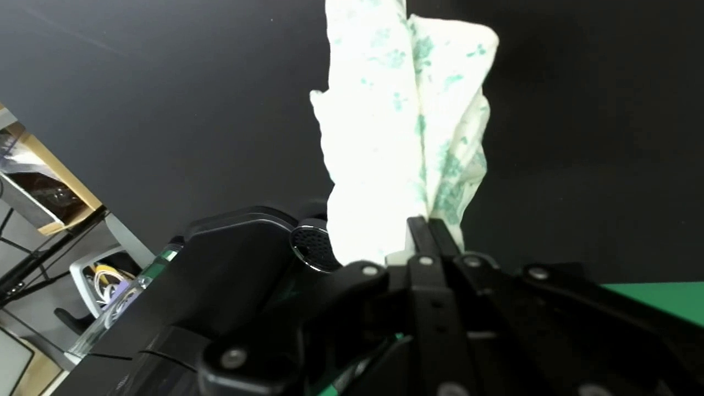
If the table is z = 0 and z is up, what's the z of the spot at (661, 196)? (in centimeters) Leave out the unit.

0.0

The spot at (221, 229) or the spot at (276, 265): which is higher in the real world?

spot at (276, 265)

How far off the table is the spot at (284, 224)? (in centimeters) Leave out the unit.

1.7

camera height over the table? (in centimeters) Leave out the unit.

34.4

